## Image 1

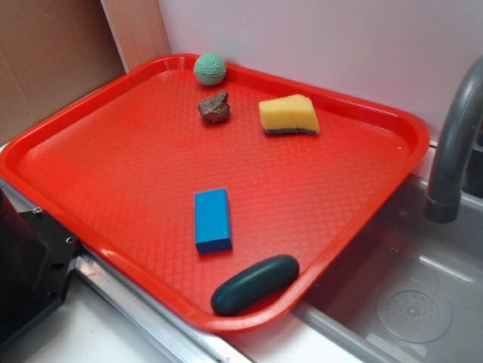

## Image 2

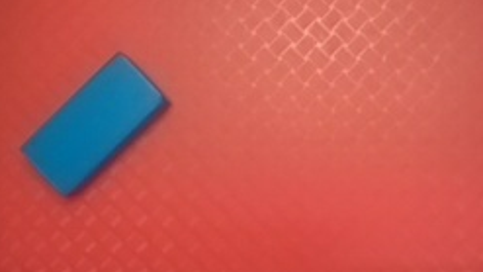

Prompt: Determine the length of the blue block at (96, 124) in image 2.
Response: 6.8 cm

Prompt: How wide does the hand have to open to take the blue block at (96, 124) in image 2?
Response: 3.4 cm

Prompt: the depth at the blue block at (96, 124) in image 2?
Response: 30.1 cm

